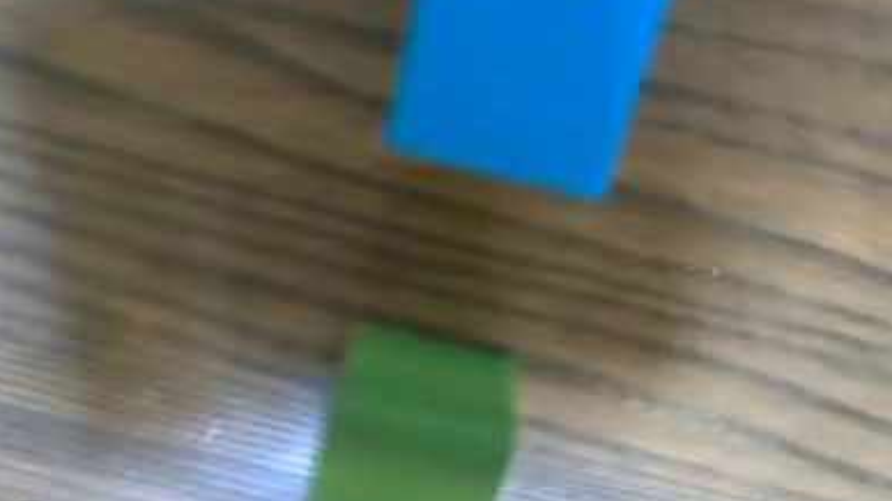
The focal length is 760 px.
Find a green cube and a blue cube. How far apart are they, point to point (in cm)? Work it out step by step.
Green cube: pixel (421, 419), depth ≈ 10.1 cm
Blue cube: pixel (539, 5), depth ≈ 8.1 cm
Difference in the image plane ≈ 4.9 cm
Depth difference = 10.1 − 8.1 = 2.0 cm
Straight-line distance = √(difference in the image plane² + depth difference²) = √(4.9² + 2.0²) = 5.3 cm
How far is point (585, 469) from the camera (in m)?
0.131
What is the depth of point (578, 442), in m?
0.129
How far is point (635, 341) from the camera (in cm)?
12.2
